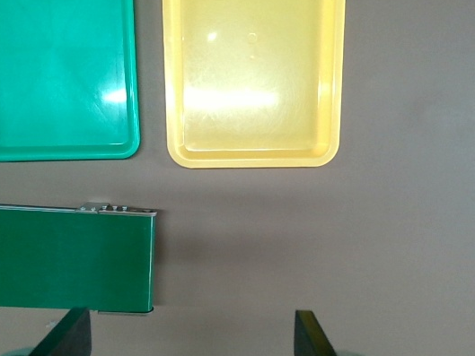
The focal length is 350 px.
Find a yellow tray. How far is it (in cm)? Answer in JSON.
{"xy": [252, 160], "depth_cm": 53.5}
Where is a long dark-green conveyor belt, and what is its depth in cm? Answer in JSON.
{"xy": [28, 254], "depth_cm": 50.2}
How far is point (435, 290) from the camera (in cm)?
60.7
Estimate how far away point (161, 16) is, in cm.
51.9
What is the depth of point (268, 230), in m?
0.578
